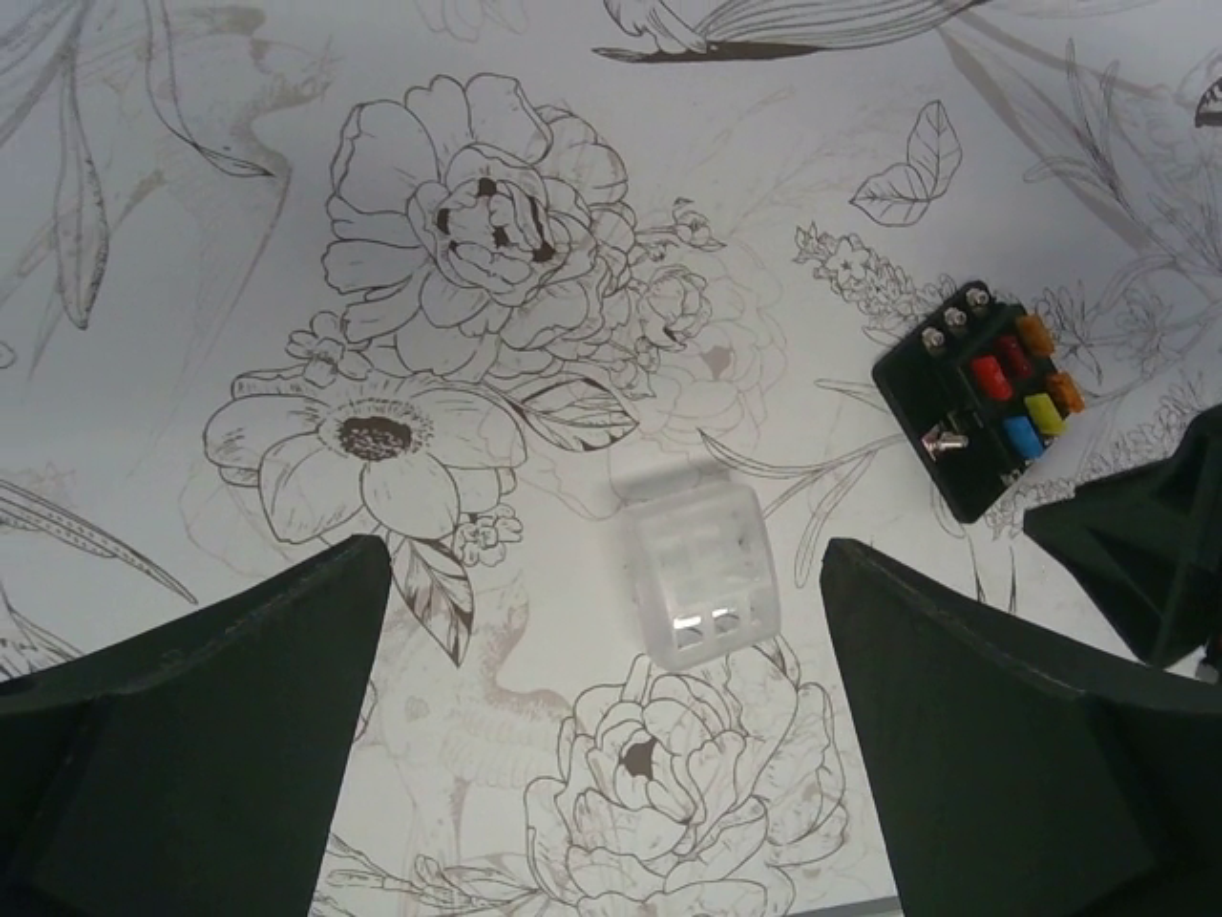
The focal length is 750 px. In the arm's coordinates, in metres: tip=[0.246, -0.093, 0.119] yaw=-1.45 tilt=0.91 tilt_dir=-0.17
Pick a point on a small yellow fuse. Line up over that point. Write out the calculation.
Small yellow fuse: pixel (1041, 409)
Spot straight below the gripper: (480, 507)
Error right in the picture: about 0.227 m
Error up in the picture: about 0.035 m
Picture right, in the arm's axes = (cos(yaw), sin(yaw)) = (cos(-1.45), sin(-1.45)) = (0.121, -0.993)
Picture up, in the arm's axes = (-sin(yaw), cos(yaw)) = (0.993, 0.121)
Move = error right * picture right + error up * picture up = 0.227 * (0.121, -0.993) + 0.035 * (0.993, 0.121) = (0.062, -0.221) m
Goal = tip + move = (0.246, -0.093) + (0.062, -0.221) = (0.308, -0.314) m
Distance to move = sqrt(0.062^2 + (-0.221)^2) = 0.230 m
Already lined up (within 0.02 m)? 0.230 >= 0.02, so no
